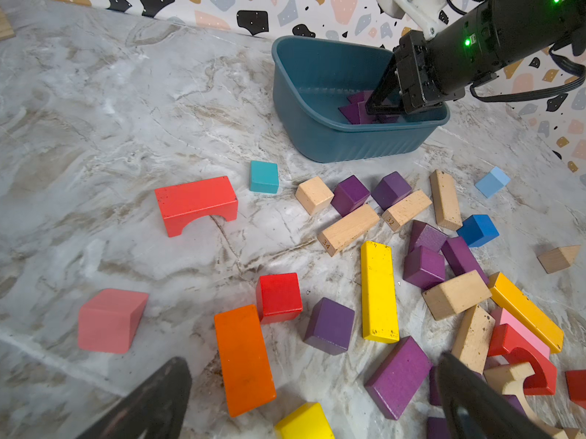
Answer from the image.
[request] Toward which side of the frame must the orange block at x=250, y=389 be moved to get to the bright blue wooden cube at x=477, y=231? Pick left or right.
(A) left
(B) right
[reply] B
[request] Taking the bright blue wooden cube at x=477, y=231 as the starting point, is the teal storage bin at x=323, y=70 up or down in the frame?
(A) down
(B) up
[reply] B
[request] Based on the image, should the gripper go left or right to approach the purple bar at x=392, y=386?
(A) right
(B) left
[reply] A
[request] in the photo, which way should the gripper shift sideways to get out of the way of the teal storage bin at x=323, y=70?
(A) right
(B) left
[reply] B
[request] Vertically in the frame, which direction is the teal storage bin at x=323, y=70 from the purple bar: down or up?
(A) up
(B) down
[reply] A
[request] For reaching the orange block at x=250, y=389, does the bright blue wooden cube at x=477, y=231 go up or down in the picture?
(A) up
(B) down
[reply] B
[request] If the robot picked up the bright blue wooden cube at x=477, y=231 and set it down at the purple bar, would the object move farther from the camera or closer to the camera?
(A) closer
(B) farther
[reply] A
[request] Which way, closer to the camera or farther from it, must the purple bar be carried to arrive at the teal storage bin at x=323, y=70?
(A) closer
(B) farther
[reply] B
